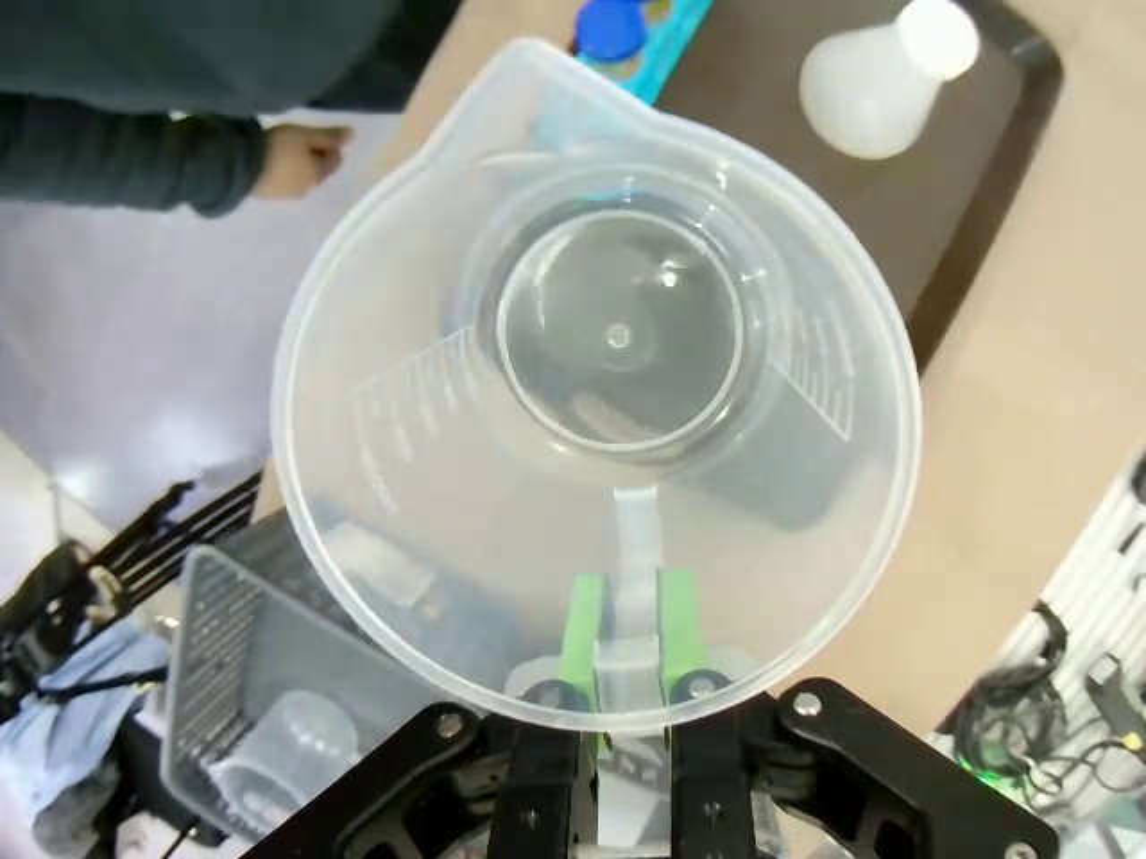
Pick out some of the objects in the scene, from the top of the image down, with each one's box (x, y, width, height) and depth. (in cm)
1. brown tray: [657, 0, 405, 370], 36.0 cm
2. white plastic bottle: [800, 0, 179, 159], 27.9 cm
3. blue-capped bottle: [577, 0, 71, 82], 26.2 cm
4. turquoise plastic rack: [616, 0, 97, 104], 31.9 cm
5. gray plastic basket: [161, 515, 281, 326], 52.2 cm
6. black cable: [945, 601, 122, 177], 57.4 cm
7. black cable: [36, 666, 132, 39], 78.9 cm
8. clear plastic container: [210, 691, 148, 143], 47.0 cm

